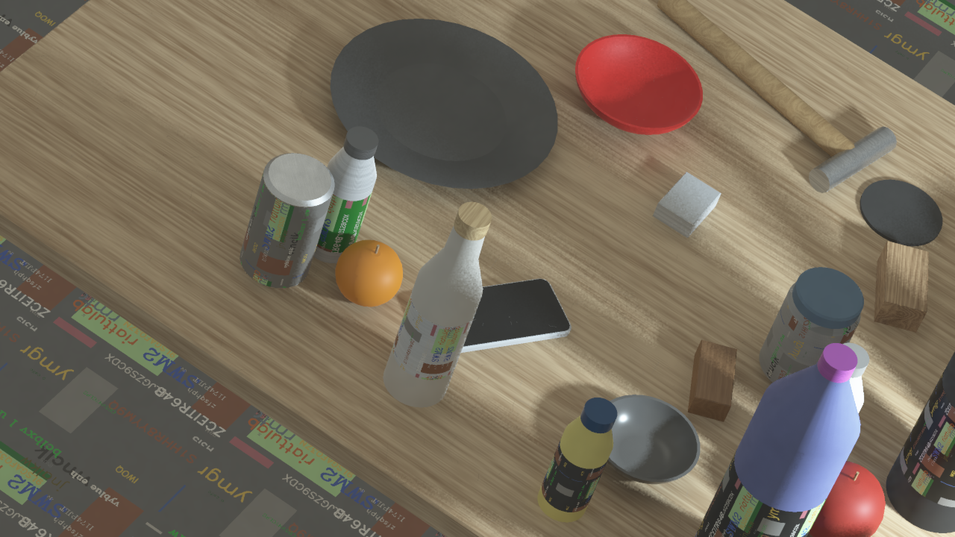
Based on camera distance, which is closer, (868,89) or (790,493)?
(790,493)

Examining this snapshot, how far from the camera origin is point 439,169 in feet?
10.486

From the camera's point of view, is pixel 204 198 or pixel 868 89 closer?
pixel 204 198

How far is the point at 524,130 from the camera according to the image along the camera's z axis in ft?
10.700

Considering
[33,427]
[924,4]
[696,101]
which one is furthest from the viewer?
[924,4]

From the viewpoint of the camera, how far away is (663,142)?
331.3cm

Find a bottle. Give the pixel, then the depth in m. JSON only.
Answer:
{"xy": [789, 453], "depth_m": 2.769}

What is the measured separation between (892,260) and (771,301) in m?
0.133

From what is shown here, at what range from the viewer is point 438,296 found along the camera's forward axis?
2.900 metres

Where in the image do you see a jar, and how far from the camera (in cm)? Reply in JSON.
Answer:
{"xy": [811, 321], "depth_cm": 305.5}

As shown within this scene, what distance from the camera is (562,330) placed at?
3099 millimetres

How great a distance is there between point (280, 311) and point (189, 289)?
0.086 meters

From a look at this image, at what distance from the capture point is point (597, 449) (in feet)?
9.469

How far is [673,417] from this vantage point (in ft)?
9.980

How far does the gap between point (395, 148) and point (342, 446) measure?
0.373 meters

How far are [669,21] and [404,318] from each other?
628 millimetres

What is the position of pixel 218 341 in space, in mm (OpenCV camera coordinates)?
(-236, 66, 2998)

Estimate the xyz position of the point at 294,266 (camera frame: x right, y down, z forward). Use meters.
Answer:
(-0.169, -0.002, 3.034)

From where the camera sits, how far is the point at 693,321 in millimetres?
3160
